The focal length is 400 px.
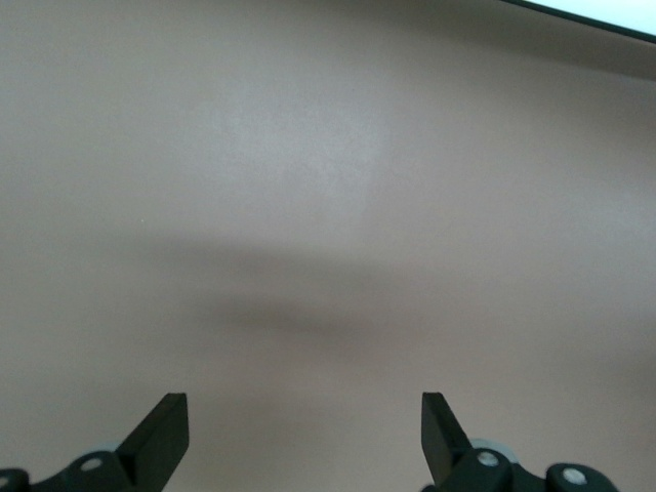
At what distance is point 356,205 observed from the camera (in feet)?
1.68

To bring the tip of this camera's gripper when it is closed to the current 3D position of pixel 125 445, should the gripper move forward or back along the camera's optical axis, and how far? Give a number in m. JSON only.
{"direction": "back", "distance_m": 0.048}

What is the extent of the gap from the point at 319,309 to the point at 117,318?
0.26 metres

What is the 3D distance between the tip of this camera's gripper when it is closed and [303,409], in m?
0.41

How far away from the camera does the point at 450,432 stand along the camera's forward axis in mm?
119

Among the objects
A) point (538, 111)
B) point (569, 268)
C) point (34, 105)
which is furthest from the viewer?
point (569, 268)

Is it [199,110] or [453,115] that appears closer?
[199,110]

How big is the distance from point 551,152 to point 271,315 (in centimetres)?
43.3

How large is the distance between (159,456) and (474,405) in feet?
1.77

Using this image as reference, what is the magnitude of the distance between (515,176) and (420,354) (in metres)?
0.27

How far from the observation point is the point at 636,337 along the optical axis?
58.3cm

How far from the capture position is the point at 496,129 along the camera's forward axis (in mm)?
516

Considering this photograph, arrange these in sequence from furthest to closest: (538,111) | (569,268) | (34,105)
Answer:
1. (569,268)
2. (538,111)
3. (34,105)

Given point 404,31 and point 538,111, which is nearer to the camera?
point 404,31

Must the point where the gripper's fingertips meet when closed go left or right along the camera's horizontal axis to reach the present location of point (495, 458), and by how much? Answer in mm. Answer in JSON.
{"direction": "right", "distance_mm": 53}

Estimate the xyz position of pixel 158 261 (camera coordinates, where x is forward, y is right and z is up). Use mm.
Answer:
(498, -217, -14)

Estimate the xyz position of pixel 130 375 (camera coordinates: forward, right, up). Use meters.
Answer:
(0.515, -0.262, -0.163)

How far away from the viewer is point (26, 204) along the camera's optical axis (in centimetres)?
47.2

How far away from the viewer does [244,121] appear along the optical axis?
1.585 ft

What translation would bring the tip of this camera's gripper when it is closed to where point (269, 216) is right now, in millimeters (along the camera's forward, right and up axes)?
(339, -68, 105)

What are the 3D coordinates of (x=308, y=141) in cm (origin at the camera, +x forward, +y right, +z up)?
(49.4, -2.9, 13.5)

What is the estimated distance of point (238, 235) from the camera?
0.50 meters

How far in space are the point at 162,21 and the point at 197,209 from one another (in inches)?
8.70

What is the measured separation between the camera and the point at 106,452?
0.360 feet

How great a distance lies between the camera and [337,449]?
560 mm

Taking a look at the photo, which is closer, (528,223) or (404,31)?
(404,31)

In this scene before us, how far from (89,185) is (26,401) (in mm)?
292
